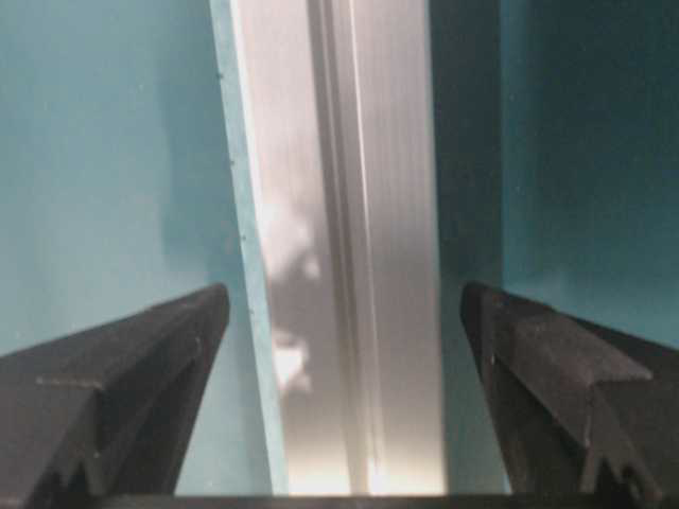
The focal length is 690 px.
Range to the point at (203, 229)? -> about 0.171 m
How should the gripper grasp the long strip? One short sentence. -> Close the fingers across its narrow width, gripping its two long edges.
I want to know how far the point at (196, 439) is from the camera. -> about 0.191 m
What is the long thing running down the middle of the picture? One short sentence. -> It looks like a shiny metal rail or strip with a groove along its length.
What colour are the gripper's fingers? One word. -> Black.
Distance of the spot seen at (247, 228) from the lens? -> about 0.169 m
